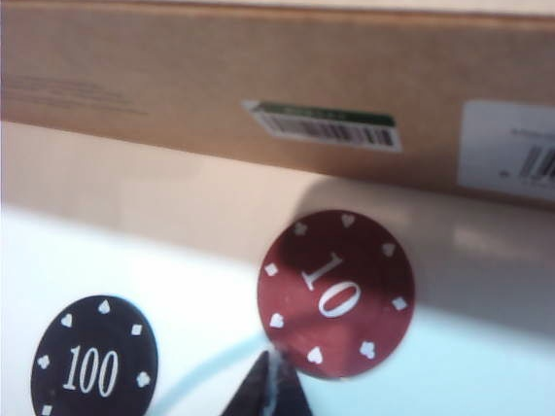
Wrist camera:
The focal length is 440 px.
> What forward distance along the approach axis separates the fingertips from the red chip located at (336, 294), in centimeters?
1.4 cm
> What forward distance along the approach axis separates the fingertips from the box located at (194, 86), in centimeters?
1.1 cm
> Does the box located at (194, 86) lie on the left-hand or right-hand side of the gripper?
left
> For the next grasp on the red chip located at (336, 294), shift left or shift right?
right
